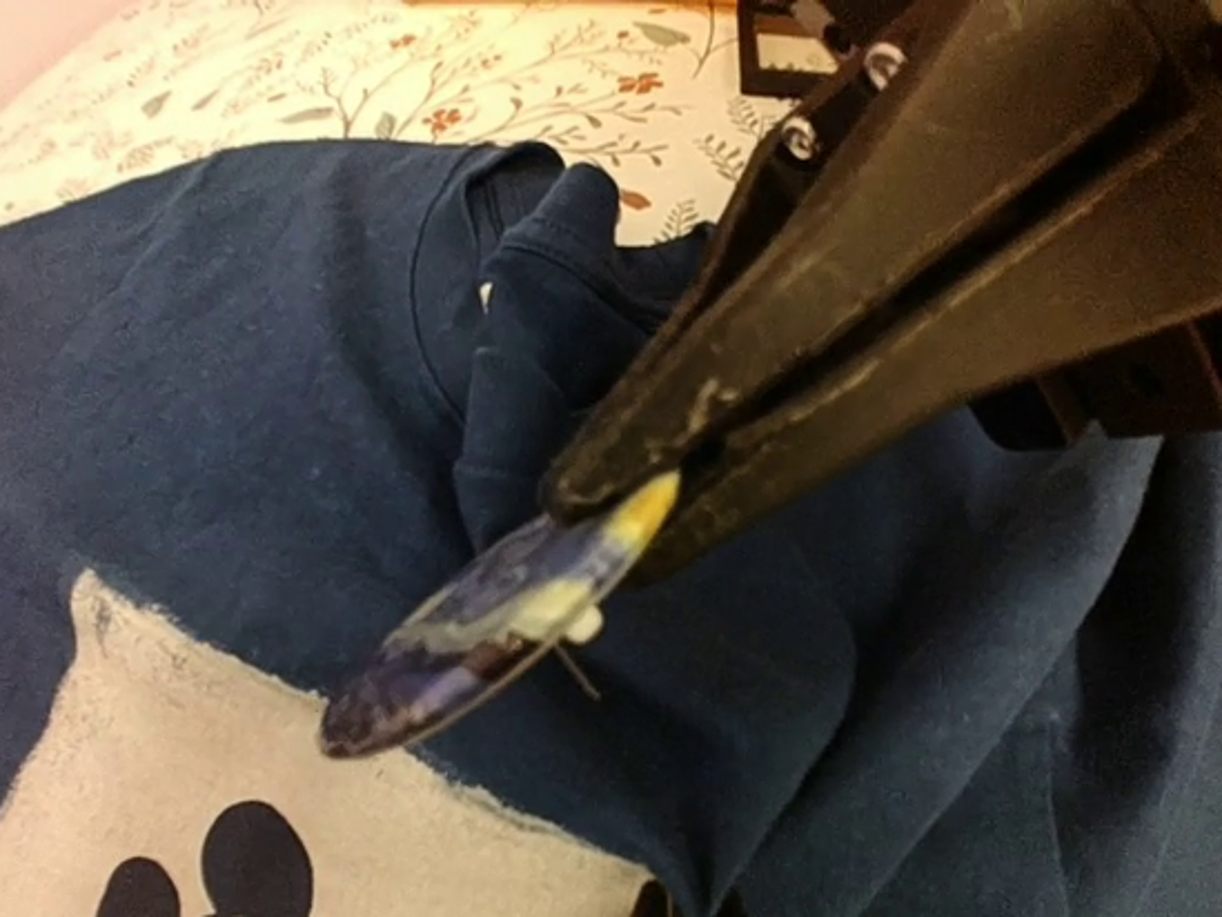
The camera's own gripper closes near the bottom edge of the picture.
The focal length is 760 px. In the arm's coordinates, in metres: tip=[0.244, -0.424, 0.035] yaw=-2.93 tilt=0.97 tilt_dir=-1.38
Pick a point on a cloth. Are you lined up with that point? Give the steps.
Cloth: pixel (1027, 735)
Spot straight below the gripper: (683, 911)
Gap right in the image ≈ 0.068 m
Gap up in the image ≈ 0.029 m
Image right, in the arm's axes = (cos(yaw), sin(yaw)) = (cos(-2.93), sin(-2.93)) = (-0.978, -0.210)
Image up, in the arm's axes = (-sin(yaw), cos(yaw)) = (0.210, -0.978)
Move = gap right · image right + gap up · image up = 0.068 · (-0.978, -0.210) + 0.029 · (0.210, -0.978) = (-0.060, -0.043) m
New position = tip + move = (0.244, -0.424) + (-0.060, -0.043) = (0.184, -0.467) m
Length of the move = √((-0.060)² + (-0.043)²) = 0.074 m
Lined up (within 0.02 m)? 0.074 ≥ 0.02, so no
